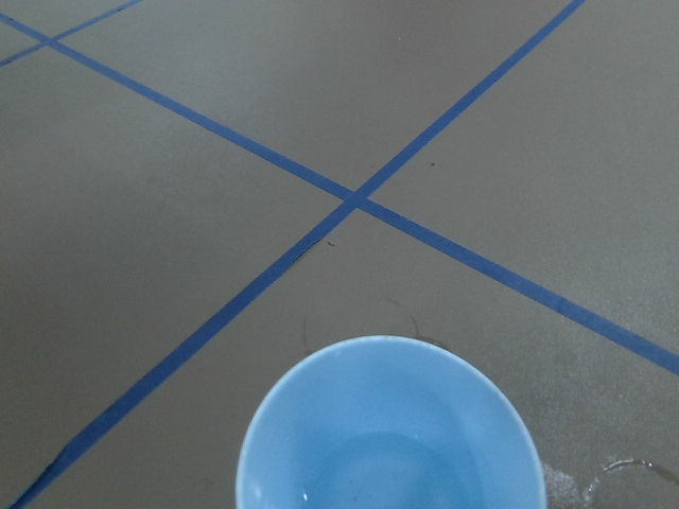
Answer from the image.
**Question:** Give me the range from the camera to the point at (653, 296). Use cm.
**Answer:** 24.8

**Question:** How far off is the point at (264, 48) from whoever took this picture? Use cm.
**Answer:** 44.3

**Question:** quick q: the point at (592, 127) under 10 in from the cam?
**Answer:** no

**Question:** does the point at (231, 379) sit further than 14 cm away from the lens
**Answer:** yes

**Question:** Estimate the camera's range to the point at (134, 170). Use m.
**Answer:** 0.342

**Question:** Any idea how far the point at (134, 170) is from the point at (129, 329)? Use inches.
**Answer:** 5.3

